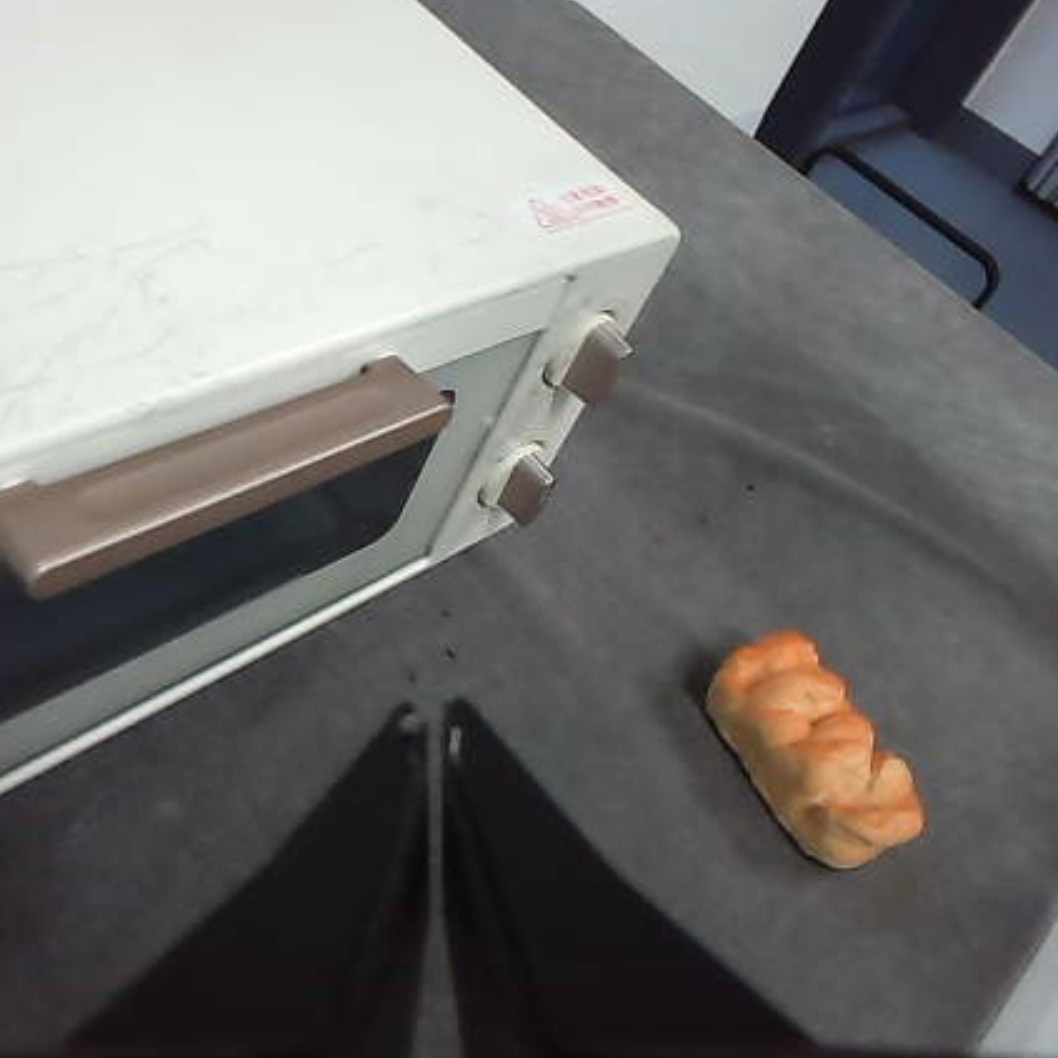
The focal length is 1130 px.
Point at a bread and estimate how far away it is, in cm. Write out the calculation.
Pixel: (814, 744)
Endpoints: (759, 795), (863, 713)
Span in the image = √((863 - 759)² + (795 - 713)²) = 132 px
Actual span ≈ 6.0 cm
Depth = focal length × actual span / span in the image = 1130 × 6.0 / 132 = 51.4 cm
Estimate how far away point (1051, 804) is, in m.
0.577
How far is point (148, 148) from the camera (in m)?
0.351
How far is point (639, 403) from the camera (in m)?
0.699
